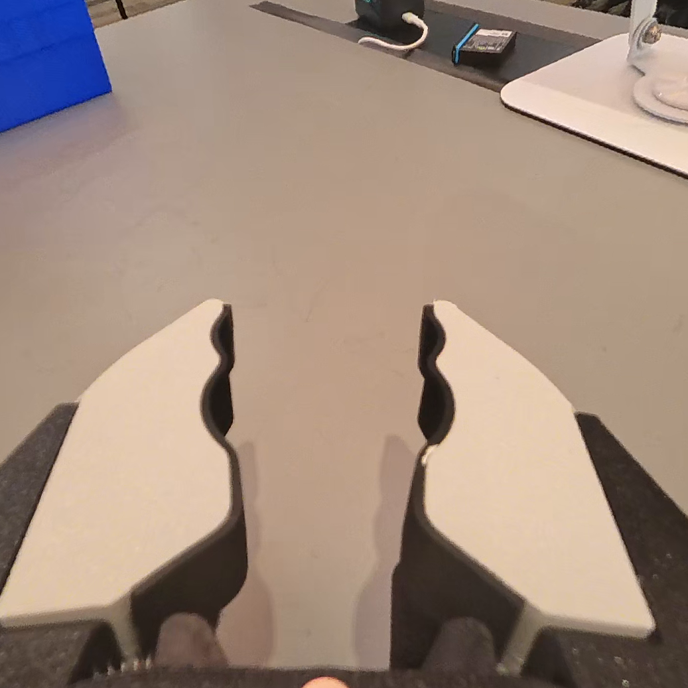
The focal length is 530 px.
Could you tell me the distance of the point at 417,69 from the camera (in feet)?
1.503

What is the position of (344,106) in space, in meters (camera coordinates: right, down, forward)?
(0.001, -0.189, 0.426)

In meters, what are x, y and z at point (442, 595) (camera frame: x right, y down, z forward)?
(0.013, 0.034, 0.072)

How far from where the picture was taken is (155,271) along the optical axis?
1.004 feet

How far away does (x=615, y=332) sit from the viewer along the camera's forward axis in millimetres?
238

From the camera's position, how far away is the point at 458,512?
0.242ft

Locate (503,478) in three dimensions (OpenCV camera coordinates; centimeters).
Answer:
(2.4, 2.0, 7.9)

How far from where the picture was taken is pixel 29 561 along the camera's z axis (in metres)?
0.065

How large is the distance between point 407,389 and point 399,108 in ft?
0.891

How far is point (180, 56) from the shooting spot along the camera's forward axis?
0.552 meters

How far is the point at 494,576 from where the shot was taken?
66mm

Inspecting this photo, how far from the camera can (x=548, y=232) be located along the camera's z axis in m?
0.290

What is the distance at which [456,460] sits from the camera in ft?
0.269
